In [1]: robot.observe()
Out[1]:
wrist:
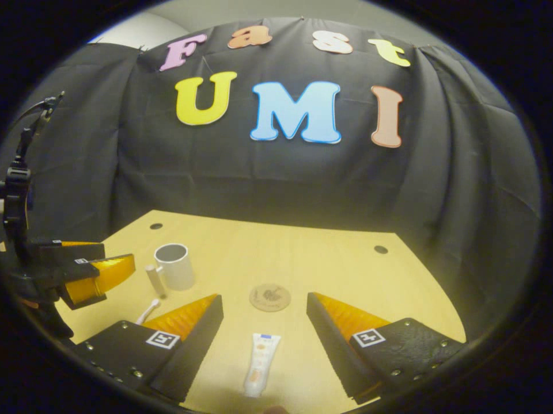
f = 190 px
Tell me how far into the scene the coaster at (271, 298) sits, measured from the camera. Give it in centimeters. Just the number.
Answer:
35.6
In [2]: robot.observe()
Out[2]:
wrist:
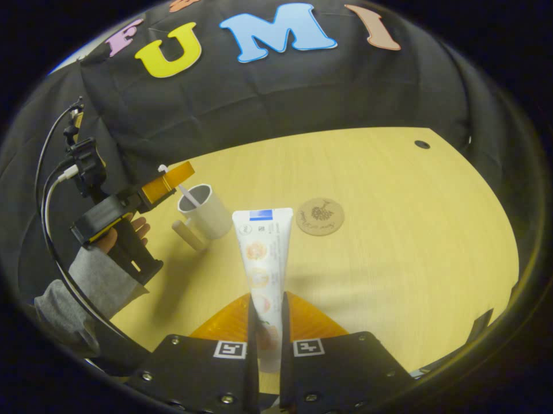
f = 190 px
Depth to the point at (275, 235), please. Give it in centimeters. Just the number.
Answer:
10.6
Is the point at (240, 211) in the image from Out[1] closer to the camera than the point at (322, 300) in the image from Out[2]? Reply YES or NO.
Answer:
NO
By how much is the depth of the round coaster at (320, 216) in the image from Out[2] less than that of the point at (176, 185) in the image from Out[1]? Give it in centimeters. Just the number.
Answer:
45.8
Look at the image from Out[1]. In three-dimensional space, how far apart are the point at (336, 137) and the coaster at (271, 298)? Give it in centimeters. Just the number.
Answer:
68.3
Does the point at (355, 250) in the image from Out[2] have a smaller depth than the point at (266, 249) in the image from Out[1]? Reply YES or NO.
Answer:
YES
